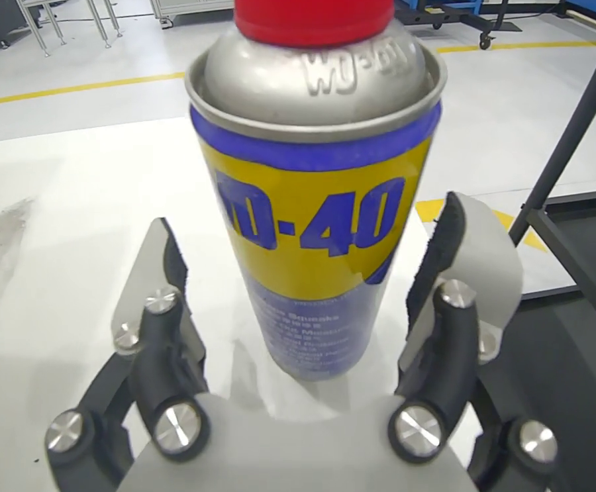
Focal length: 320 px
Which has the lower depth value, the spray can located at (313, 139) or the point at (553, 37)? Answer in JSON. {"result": "spray can located at (313, 139)"}
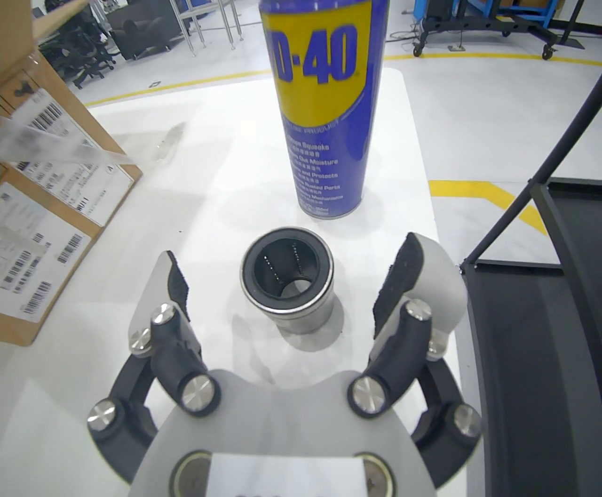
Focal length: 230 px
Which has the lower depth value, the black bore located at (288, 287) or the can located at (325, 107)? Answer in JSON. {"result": "can"}
